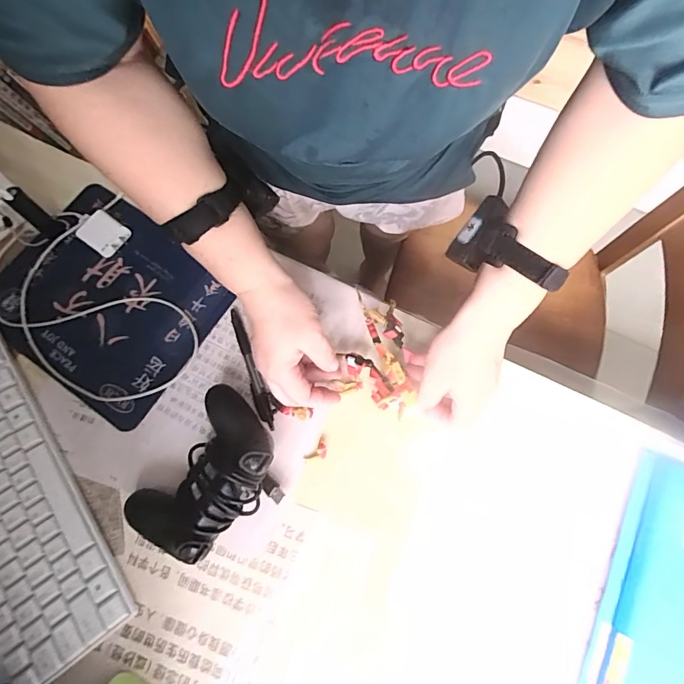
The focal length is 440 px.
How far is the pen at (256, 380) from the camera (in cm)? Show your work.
Edges: (230, 318), (273, 423)
Physical span parallel to the image plane ≈ 12.5 cm
Span in pixels = √((273 - 230)² + (423 - 318)²) = 113 px
Depth = focal length × physical span / span in pixels = 440 × 12.5 / 113 = 48.7 cm
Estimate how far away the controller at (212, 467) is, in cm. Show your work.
Edges: (257, 414), (156, 548)
Physical span parallel to the image plane ≈ 15.9 cm
Span in pixels = √((257 - 156)² + (548 - 414)²) = 168 px
Depth = focal length × physical span / span in pixels = 440 × 15.9 / 168 = 41.6 cm
